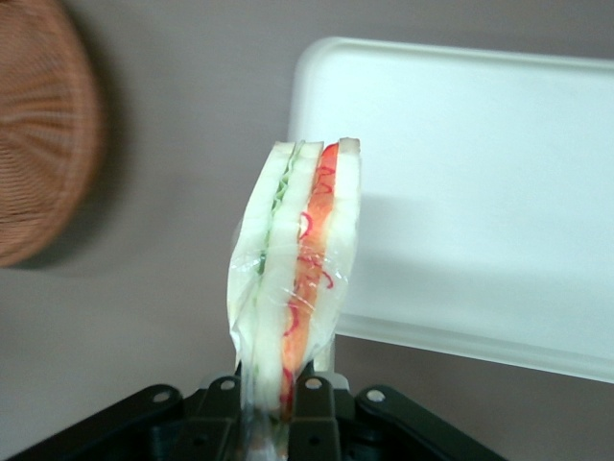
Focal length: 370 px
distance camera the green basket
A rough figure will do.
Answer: I can't answer that: there isn't a green basket in the photo.
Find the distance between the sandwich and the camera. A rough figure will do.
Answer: The camera sees the sandwich at a depth of 0.13m.
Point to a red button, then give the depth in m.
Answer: This image doesn't seem to have a red button in it.
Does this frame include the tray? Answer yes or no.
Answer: yes
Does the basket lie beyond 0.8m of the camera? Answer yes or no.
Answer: no
